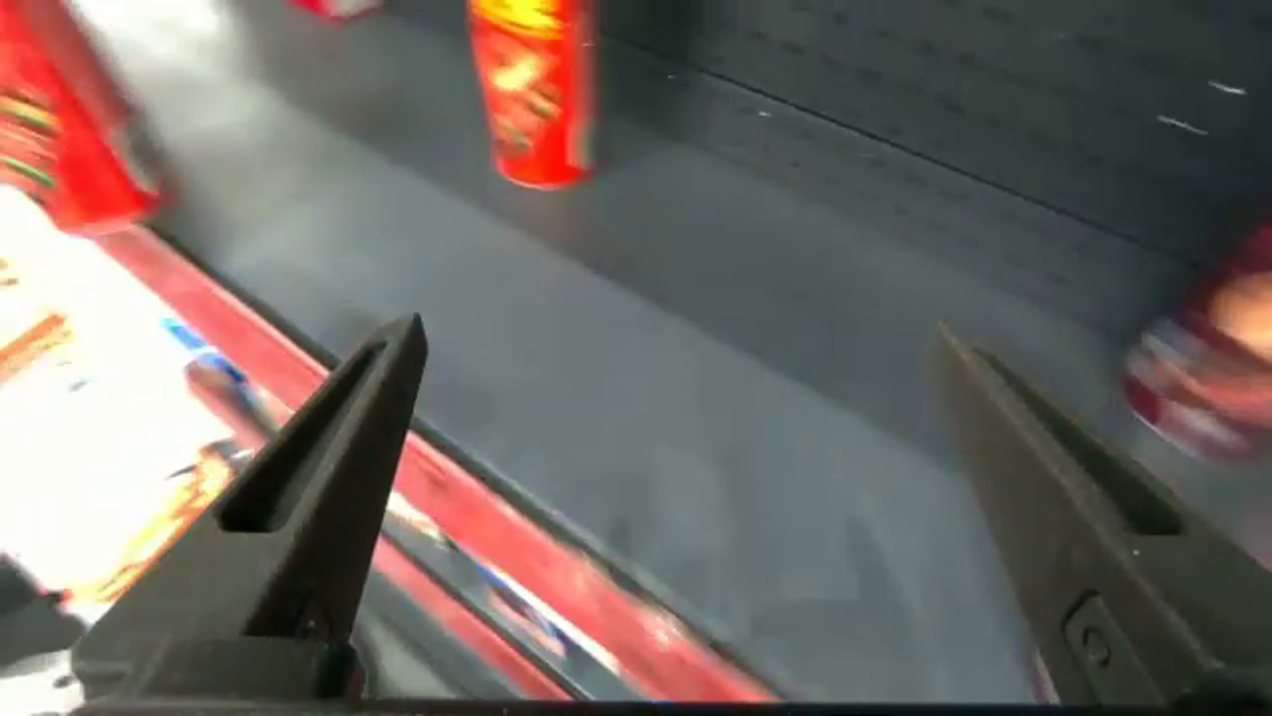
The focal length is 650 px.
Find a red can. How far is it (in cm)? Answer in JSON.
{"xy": [531, 32], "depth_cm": 37.0}
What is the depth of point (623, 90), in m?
0.516
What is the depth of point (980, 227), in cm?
42.9
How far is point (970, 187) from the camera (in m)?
0.448
